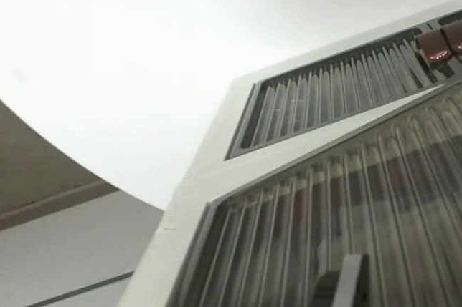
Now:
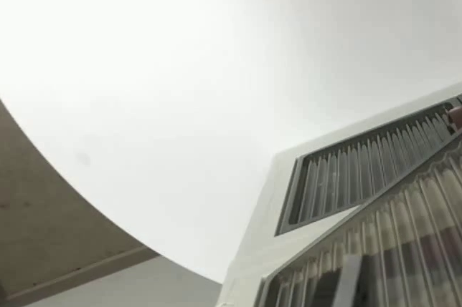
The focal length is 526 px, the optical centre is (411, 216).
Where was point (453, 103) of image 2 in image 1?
[422, 28]
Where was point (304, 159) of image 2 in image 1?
[262, 84]
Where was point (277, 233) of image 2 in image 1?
[227, 157]
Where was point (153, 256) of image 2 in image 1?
[113, 191]
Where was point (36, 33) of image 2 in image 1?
out of view
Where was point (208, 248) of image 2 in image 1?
[161, 179]
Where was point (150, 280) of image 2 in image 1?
[108, 214]
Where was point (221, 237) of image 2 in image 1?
[175, 168]
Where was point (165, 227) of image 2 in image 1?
[114, 155]
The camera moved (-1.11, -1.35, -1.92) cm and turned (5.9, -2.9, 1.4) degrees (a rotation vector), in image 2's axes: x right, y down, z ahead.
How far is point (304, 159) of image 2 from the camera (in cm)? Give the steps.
Same point in image 1: (262, 84)
Lens distortion: small
Without the rotation = (262, 84) rotated by (-5.9, 2.9, -1.4) degrees = (291, 145)
Disparity in y = 145 - 159 = -14 px
Pixels from centre = 145 - 216 = -71 px
Depth = (focal length * move down - pixels from centre * move ahead) / disparity = (526 * (-1.35) - (-71) * (-1.92)) / (-14) = (-710.1 - 136.32) / (-14) = -846.42 / (-14) = 60.5 cm
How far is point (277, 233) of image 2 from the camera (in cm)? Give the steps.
Same point in image 1: (227, 157)
Lens distortion: small
Without the rotation = (227, 157) rotated by (-5.9, 2.9, -1.4) degrees = (257, 216)
Disparity in x = 257 - 277 = -20 px
Pixels from centre = 257 - 411 = -154 px
Depth = (focal length * move right - pixels from centre * move ahead) / disparity = (526 * (-1.11) - (-154) * (-1.92)) / (-20) = (-583.86 - 295.68) / (-20) = -879.54 / (-20) = 44.0 cm
